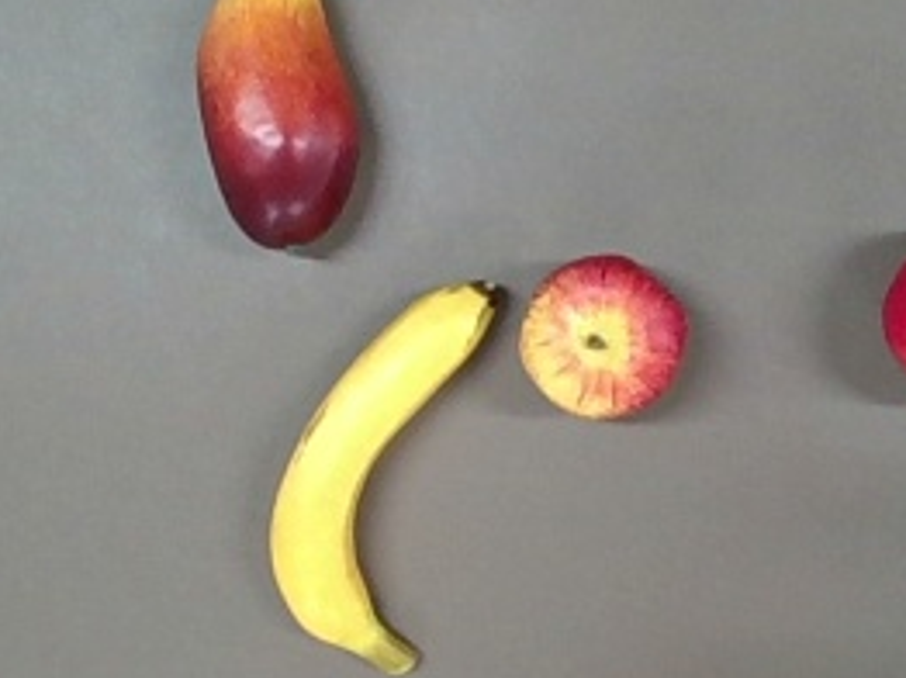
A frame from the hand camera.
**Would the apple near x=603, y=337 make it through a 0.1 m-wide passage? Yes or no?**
Yes

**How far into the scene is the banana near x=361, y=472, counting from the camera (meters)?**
0.62

